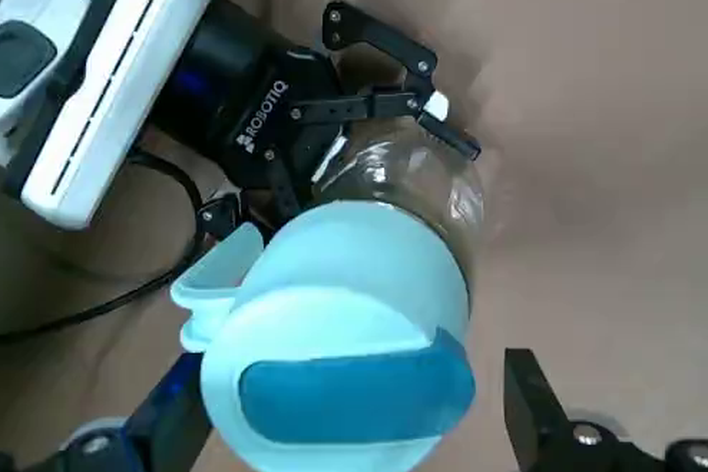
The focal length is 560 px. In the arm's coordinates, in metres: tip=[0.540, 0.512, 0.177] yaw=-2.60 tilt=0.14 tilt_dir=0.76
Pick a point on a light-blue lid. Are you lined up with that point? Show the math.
Light-blue lid: pixel (340, 343)
Going straight down, the gripper lands at: (361, 360)
Offset right in the picture ≈ 0.002 m
Offset up in the picture ≈ 0.021 m
Picture right, in the arm's axes = (cos(yaw), sin(yaw)) = (cos(-2.60), sin(-2.60)) = (-0.857, -0.516)
Picture up, in the arm's axes = (-sin(yaw), cos(yaw)) = (0.516, -0.857)
Move = offset right × picture right + offset up × picture up = 0.002 × (-0.857, -0.516) + 0.021 × (0.516, -0.857) = (0.009, -0.019) m
Goal = tip + move = (0.540, 0.512) + (0.009, -0.019) = (0.549, 0.493) m
Distance to move = √(0.009² + (-0.019)²) = 0.021 m
Lined up (within 0.02 m)? 0.021 ≥ 0.02, so no
